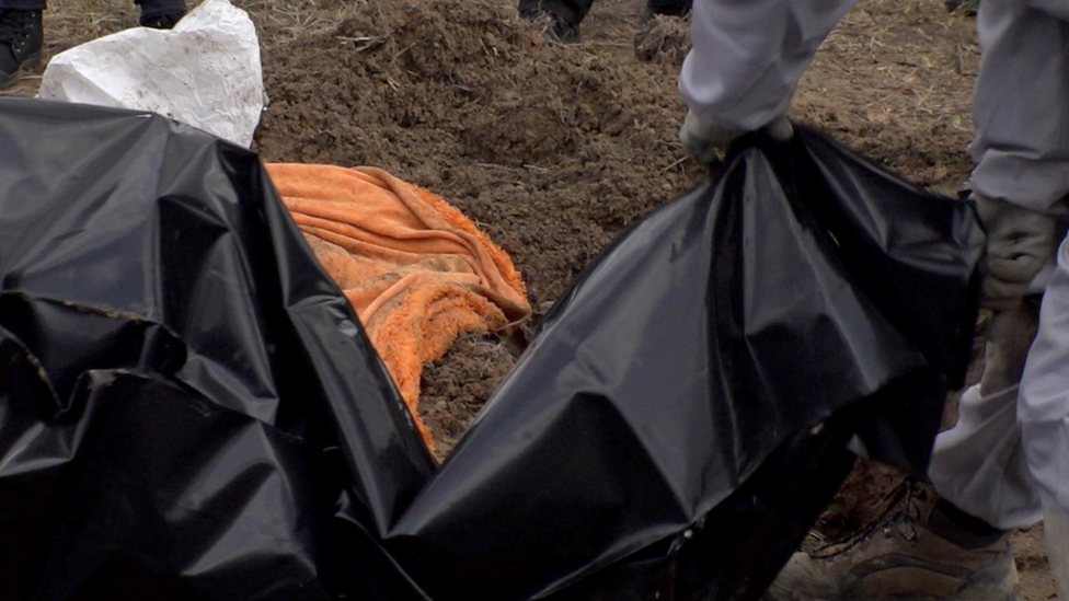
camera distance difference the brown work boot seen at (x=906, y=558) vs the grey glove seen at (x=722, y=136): 0.8 feet
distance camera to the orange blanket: 7.4 feet
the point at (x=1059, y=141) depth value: 5.0 feet
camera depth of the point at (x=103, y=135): 5.0 feet
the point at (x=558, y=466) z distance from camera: 4.6 feet
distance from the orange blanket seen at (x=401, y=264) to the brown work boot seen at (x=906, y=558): 2.8 feet
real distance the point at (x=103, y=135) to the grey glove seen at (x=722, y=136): 2.1 feet
